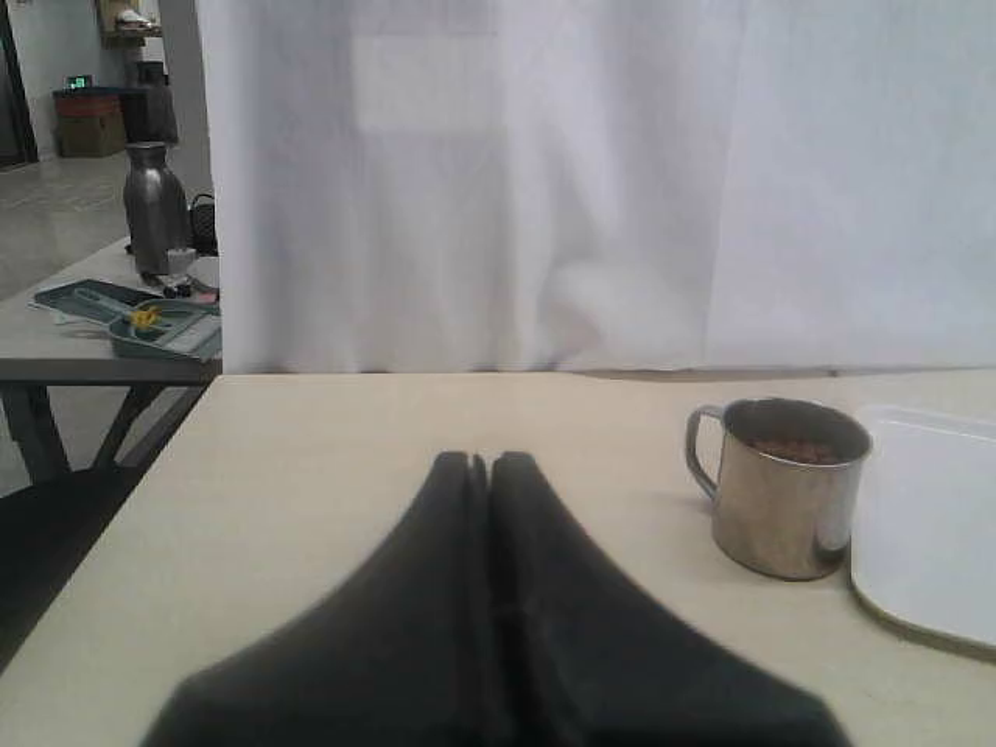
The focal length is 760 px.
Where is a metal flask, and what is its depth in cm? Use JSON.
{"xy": [153, 190], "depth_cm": 102.3}
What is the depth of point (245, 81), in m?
0.612
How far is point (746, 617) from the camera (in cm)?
41.9
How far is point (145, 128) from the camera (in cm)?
559.5
